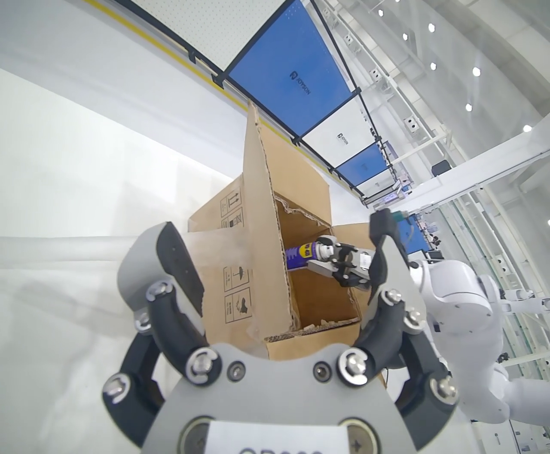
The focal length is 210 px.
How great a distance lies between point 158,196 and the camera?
1.207 feet

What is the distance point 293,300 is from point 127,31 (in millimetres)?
2135

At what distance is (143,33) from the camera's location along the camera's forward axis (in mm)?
1468

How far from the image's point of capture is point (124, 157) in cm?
34.7

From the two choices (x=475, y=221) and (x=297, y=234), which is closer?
(x=297, y=234)

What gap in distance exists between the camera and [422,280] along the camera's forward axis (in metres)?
0.32

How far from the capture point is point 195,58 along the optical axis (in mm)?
1912

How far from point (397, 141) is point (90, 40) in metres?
6.93

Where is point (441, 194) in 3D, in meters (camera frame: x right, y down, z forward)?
(4.480, -0.903, 5.541)

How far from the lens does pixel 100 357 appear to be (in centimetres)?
22.4

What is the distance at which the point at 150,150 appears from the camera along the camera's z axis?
392 millimetres

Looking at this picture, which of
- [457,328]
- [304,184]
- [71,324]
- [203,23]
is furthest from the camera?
[203,23]

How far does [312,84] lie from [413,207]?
16.794 feet

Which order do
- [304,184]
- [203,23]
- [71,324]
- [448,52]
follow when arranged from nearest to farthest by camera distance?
1. [71,324]
2. [304,184]
3. [203,23]
4. [448,52]

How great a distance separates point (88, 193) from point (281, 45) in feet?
7.95

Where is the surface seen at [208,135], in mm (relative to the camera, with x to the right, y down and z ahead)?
(-571, -728, 1602)

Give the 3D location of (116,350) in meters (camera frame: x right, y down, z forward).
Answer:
(-0.201, 0.151, 0.238)

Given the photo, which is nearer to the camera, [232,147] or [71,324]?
[71,324]

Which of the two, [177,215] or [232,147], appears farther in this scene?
[232,147]

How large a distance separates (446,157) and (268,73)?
20.479ft

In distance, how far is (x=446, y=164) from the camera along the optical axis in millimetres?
5751

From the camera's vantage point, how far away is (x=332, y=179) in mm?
4056

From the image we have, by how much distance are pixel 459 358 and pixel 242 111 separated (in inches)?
100.11
